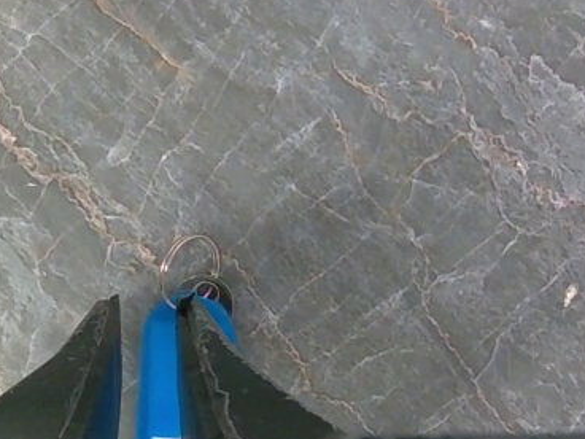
Input: Need depth of the point at (356, 307) from the camera. Answer in a sentence.
Output: I'd say 17.6 cm.
Input: Estimate the distance from the camera to the point at (13, 303). Answer in a sentence.
Output: I'd say 15.3 cm.
Input: what is distance of the point at (517, 194) to the camera
Tell me briefly.
Output: Around 18.3 cm.
Input: Say the depth of the point at (523, 169). Answer in a sentence.
Output: It's about 18.3 cm away.
Input: Depth of the point at (196, 53) from the viewer? Tell me briefly.
Output: 15.9 cm from the camera.
